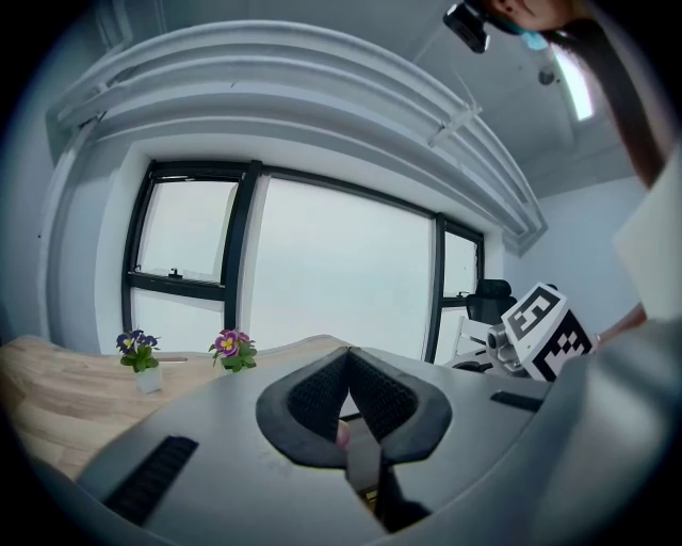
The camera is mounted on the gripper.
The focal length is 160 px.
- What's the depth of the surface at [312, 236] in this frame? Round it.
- approx. 109 cm
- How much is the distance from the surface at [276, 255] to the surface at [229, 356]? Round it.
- approx. 81 cm
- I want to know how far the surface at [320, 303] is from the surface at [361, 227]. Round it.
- approx. 65 cm
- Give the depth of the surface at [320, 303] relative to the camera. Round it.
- approx. 110 cm
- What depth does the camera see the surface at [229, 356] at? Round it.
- approx. 29 cm
